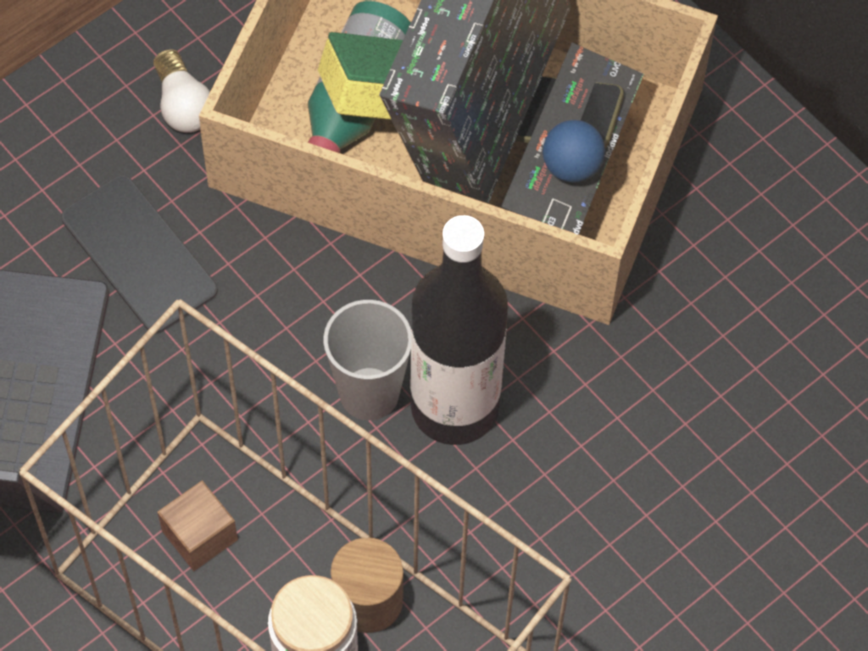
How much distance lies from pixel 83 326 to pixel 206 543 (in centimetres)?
24.2

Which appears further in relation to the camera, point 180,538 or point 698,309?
point 698,309

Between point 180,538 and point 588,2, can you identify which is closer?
point 180,538

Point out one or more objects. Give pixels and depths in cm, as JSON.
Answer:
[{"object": "bulb", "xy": [180, 92], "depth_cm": 214.0}, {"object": "jar", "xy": [313, 617], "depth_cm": 185.9}]

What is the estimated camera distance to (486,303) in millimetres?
1857

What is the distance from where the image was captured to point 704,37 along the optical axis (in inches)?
82.18

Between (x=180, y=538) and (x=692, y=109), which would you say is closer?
(x=180, y=538)

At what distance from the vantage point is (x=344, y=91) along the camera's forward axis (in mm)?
2065

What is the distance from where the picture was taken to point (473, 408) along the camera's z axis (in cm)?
198.1

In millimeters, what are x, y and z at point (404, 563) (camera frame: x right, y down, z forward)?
(-24, 196, 1984)

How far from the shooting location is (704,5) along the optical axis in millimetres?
2811

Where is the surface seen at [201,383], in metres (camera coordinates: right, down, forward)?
(-0.200, 0.050, 2.063)

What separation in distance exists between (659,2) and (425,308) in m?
0.412

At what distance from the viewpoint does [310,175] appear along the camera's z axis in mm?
2063

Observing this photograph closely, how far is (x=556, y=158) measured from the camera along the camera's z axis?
6.694 feet

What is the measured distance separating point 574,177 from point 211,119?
0.313m

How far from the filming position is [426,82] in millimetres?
1918

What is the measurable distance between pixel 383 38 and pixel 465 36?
0.700ft
